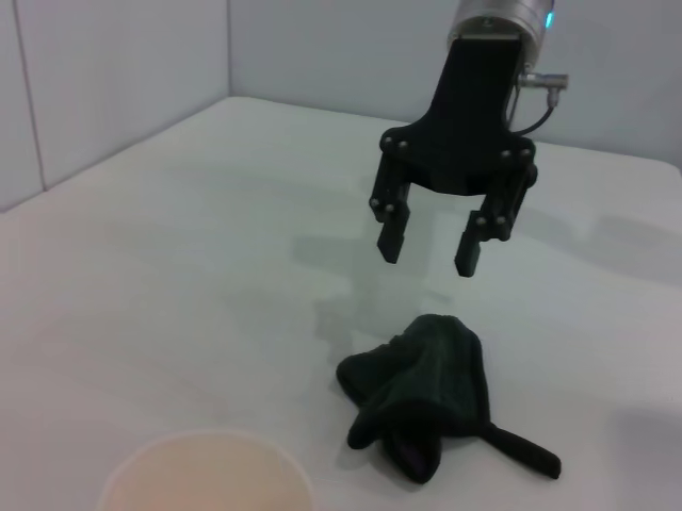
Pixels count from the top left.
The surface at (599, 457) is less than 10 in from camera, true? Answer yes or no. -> No
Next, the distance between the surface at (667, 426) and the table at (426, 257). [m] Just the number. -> 0.224
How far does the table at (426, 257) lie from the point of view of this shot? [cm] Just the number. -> 54.8
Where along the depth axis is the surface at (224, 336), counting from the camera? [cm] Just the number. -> 43.0
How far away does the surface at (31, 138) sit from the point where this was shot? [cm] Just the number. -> 57.8
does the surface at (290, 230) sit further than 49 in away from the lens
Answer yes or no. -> No
